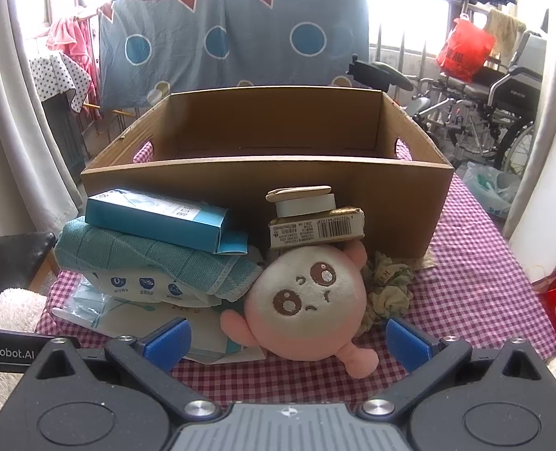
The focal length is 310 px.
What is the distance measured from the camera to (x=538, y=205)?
0.766 m

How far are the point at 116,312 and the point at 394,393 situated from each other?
0.716 ft

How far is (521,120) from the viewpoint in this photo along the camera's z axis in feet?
2.855

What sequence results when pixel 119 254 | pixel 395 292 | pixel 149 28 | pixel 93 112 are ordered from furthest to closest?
pixel 93 112, pixel 149 28, pixel 395 292, pixel 119 254

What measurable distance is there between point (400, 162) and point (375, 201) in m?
0.041

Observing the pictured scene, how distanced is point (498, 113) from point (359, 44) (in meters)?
0.866

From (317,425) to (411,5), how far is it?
1925 mm

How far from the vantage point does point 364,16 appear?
132.2 centimetres

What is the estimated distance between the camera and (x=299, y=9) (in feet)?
4.369

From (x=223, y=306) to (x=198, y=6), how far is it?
5.708 feet

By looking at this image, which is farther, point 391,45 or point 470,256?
point 391,45

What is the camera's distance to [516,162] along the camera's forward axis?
965 mm

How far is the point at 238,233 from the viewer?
0.227m

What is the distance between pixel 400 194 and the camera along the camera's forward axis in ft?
0.811

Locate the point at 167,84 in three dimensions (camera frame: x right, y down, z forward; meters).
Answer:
(-0.665, -0.856, 1.615)

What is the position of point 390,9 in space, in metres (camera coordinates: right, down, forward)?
(0.608, -1.228, 1.312)

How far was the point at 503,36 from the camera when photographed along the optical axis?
121.0cm

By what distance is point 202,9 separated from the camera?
1.339 m

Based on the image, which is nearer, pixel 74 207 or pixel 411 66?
pixel 74 207

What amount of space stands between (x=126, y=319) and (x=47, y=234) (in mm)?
368

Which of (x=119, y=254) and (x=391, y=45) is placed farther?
(x=391, y=45)

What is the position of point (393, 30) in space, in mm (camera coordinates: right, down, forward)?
(635, -1129, 1392)

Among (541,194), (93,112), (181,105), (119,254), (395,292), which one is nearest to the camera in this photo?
(119,254)
